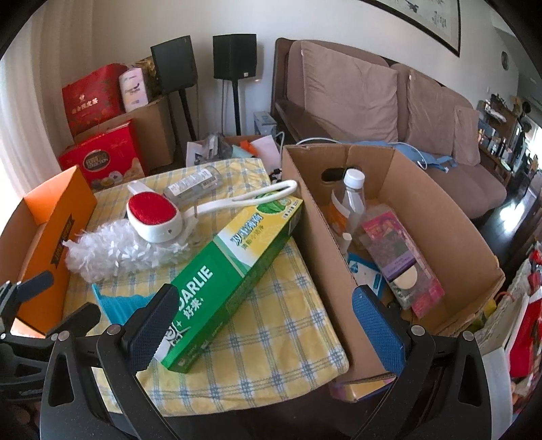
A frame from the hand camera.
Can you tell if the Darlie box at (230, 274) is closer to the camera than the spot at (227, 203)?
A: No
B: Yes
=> B: Yes
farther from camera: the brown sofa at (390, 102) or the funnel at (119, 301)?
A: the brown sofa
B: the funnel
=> A: the brown sofa
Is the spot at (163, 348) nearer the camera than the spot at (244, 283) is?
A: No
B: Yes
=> B: Yes
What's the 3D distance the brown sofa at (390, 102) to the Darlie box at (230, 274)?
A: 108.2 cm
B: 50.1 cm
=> A: 108.2 cm
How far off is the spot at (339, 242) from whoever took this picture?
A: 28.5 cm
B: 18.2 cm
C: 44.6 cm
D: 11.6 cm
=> A: 28.5 cm
